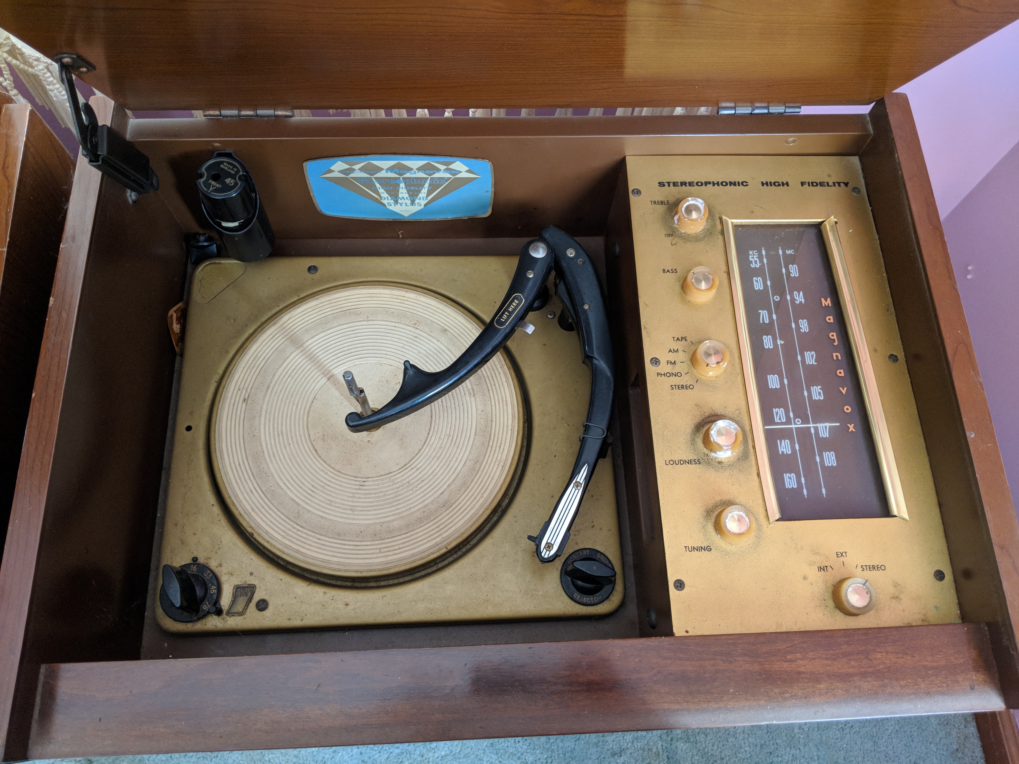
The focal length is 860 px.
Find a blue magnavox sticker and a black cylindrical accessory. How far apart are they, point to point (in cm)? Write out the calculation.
Blue magnavox sticker: at (400, 187), depth: about 69.9 cm
Black cylindrical accessory: at (234, 207), depth: about 64.6 cm
Difference in the image plane: about 12.1 cm
Depth difference = 69.9 - 64.6 = 5.3 cm
Straight-line distance = sqrt(difference in the image plane^2 + depth difference^2) = sqrt(12.1^2 + 5.3^2) = 13.2 cm
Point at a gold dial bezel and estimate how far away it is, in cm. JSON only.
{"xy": [859, 364], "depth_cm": 61.9}
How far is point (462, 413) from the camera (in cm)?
67.3
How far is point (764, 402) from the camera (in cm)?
61.1
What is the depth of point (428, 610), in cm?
61.5
